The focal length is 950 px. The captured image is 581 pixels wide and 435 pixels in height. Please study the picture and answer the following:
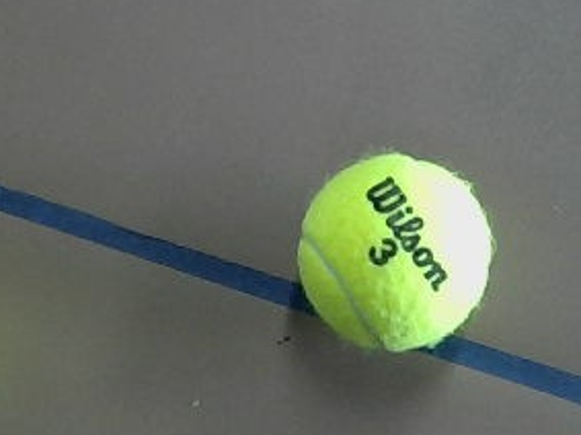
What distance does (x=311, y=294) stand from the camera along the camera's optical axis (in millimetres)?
328

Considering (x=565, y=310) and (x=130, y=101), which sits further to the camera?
(x=130, y=101)

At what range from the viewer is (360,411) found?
362 mm

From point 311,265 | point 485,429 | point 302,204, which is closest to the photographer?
point 311,265

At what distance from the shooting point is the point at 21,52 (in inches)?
15.95

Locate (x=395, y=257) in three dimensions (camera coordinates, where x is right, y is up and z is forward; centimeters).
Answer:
(3.4, -1.3, 30.4)

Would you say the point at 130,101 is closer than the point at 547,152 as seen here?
No

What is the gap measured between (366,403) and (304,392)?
2.4 centimetres

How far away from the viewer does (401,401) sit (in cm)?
36.0

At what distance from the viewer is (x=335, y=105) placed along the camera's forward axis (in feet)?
1.255

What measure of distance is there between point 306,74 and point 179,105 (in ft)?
0.173

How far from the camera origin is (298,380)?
0.367m

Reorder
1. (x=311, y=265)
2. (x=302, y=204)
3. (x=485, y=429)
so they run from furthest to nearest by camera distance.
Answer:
(x=302, y=204)
(x=485, y=429)
(x=311, y=265)

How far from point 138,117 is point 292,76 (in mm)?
64

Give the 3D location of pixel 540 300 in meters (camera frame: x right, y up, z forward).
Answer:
(0.097, -0.032, 0.358)

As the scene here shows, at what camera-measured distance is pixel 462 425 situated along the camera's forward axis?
355 mm

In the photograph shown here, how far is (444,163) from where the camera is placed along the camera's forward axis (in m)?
0.372

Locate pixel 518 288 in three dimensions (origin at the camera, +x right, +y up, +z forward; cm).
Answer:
(8.8, -2.7, 36.0)

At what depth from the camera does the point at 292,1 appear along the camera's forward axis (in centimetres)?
39.2

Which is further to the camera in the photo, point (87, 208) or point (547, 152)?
point (87, 208)

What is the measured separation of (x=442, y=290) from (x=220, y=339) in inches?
4.13

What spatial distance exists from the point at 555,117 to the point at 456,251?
0.094 metres
